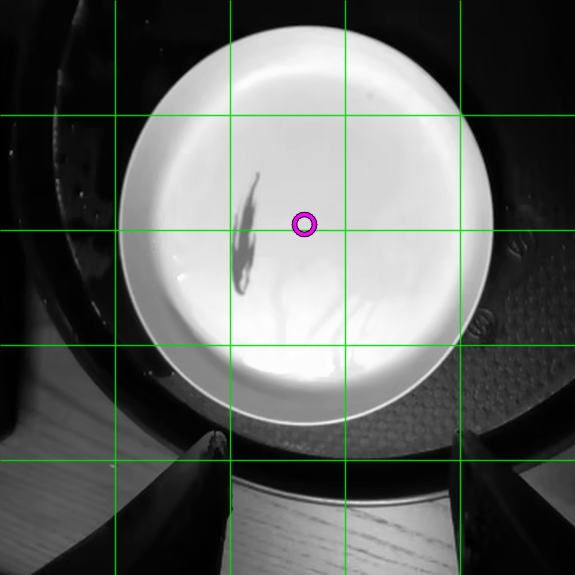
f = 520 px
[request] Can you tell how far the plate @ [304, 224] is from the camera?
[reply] From the viewpoint of this photo, the plate @ [304, 224] is 259 mm away.
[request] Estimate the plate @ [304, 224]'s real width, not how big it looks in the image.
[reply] The estimated width of the plate @ [304, 224] is 185 mm.
